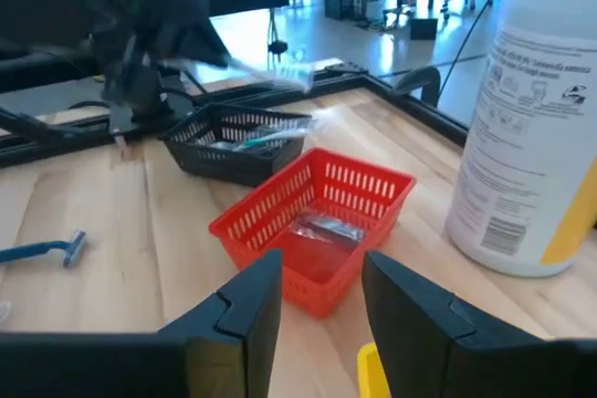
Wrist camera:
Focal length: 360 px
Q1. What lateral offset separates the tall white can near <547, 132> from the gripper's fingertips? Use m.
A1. 0.15 to the right

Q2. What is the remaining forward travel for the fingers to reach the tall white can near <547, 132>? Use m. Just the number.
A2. 0.13

